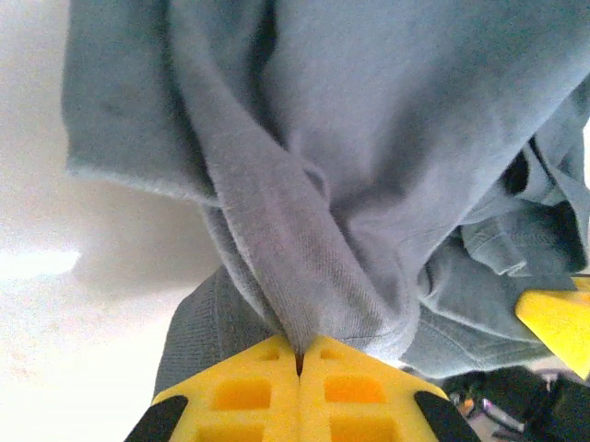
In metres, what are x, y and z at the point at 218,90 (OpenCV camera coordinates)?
(-0.019, -0.031, 0.087)

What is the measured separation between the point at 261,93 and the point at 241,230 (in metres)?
0.04

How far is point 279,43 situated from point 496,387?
481mm

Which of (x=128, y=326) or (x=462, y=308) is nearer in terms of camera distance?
(x=128, y=326)

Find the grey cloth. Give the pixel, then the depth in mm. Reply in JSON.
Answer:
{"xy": [369, 166], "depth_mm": 117}

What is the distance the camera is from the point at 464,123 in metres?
0.12

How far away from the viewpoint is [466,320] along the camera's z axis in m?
0.18

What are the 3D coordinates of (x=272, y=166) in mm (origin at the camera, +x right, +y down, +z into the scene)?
(-6, -13, 89)

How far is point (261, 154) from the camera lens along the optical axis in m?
0.09

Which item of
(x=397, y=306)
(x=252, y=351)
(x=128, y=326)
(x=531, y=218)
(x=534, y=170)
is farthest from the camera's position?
(x=531, y=218)

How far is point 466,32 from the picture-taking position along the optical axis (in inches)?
4.53

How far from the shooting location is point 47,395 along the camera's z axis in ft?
0.41

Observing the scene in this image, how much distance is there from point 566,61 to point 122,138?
0.444 ft

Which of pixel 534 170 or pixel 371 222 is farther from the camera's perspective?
pixel 534 170

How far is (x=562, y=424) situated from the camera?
1.220 feet

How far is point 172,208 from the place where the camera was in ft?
0.42

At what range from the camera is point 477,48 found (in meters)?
0.12

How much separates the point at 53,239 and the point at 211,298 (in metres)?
0.05
